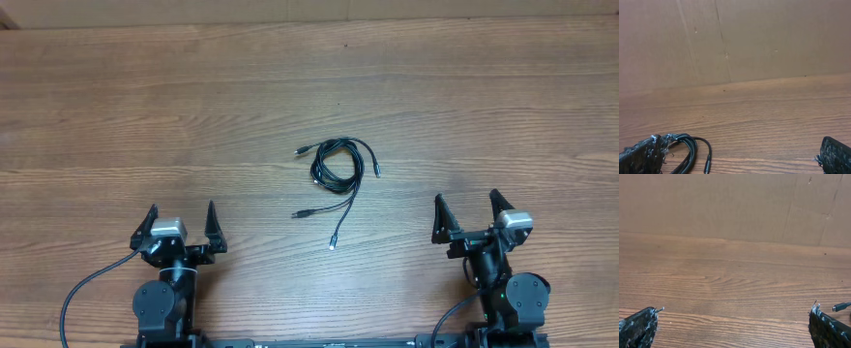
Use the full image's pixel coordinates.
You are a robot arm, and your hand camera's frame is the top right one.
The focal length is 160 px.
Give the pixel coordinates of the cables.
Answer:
(691,144)

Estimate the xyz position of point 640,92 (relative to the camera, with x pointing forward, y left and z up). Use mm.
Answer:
(766, 442, -24)

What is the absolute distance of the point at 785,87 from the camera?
540 millimetres

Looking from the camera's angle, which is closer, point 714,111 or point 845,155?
point 845,155

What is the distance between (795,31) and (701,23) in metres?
0.34

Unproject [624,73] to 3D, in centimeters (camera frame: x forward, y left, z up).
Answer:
(75.8, 51.4, 6.2)

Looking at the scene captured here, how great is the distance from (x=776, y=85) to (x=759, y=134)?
0.25m

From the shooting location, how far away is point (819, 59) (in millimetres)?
554

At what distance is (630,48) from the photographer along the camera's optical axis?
69.5cm

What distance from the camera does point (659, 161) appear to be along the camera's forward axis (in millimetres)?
88

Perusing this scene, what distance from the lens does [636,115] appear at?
0.56 metres

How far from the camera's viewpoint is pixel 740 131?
381mm

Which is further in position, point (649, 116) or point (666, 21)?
point (666, 21)

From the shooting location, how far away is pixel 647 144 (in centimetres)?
8.1

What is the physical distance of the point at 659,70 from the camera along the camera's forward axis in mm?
711

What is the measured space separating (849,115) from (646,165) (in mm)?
419

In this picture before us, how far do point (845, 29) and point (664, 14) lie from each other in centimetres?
64.8
